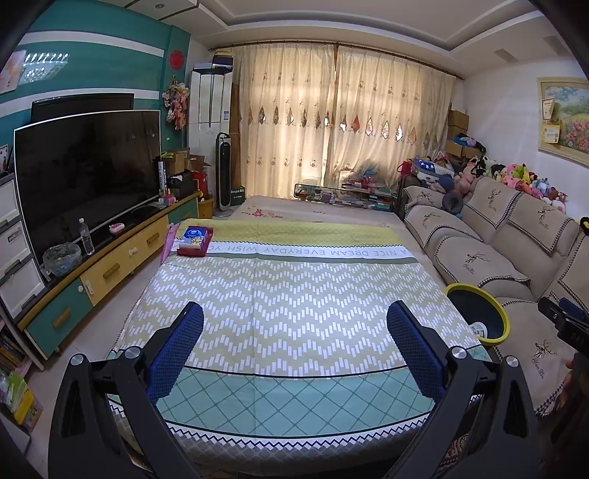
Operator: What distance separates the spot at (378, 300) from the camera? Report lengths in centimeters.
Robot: 40.0 centimeters
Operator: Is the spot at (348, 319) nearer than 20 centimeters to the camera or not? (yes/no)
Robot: No
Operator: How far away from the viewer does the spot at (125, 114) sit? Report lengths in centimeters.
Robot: 121.5 centimeters
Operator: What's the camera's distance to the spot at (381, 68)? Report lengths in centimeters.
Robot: 214.8 centimeters
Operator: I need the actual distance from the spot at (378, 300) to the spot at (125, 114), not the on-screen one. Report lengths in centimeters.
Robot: 204.8 centimeters
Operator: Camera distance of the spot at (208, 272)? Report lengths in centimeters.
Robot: 44.0 centimeters
